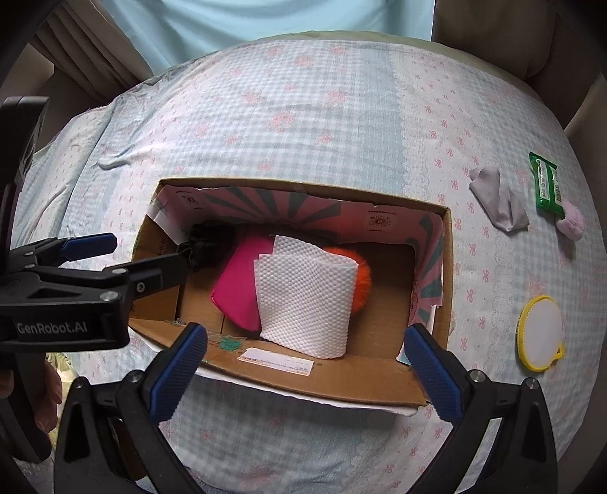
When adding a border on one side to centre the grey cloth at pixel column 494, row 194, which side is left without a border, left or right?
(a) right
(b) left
(b) left
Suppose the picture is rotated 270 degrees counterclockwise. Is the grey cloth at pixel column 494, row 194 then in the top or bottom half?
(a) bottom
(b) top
(a) bottom
